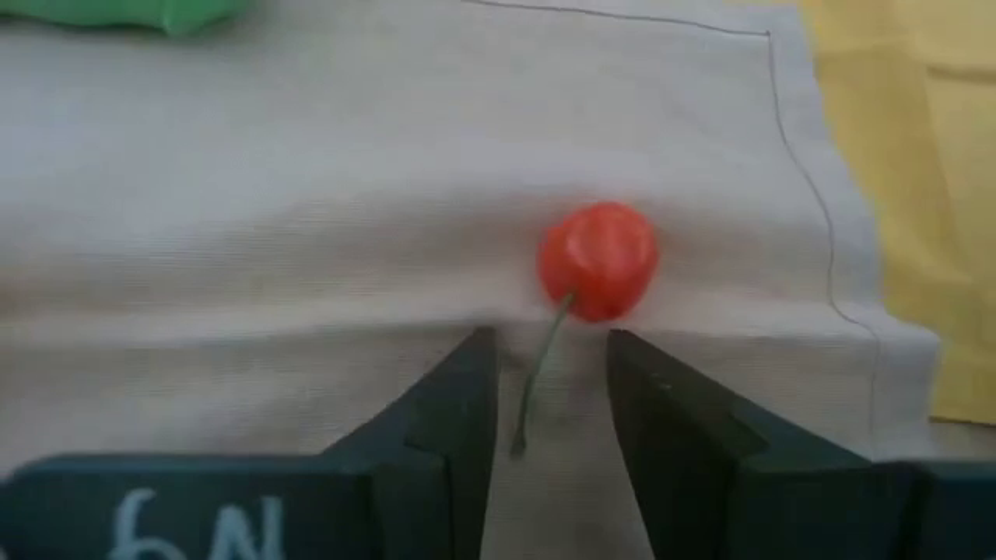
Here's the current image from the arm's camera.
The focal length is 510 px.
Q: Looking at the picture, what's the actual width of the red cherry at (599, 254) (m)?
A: 0.023 m
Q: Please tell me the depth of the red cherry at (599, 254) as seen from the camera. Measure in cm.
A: 9.9 cm
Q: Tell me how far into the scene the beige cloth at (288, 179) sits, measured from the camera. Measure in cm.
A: 11.2 cm
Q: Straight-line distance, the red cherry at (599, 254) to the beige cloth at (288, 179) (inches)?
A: 2.7 in
